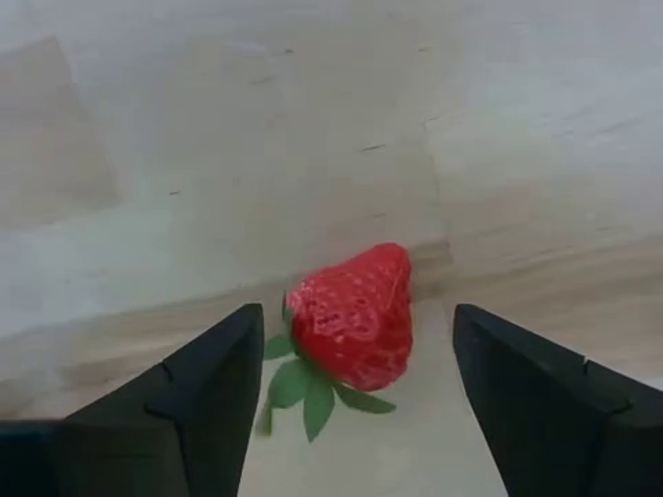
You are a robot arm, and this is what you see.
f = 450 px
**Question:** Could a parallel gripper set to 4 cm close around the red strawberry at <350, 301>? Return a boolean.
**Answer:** True

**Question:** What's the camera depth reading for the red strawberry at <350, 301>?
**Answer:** Approx. 10.2 cm

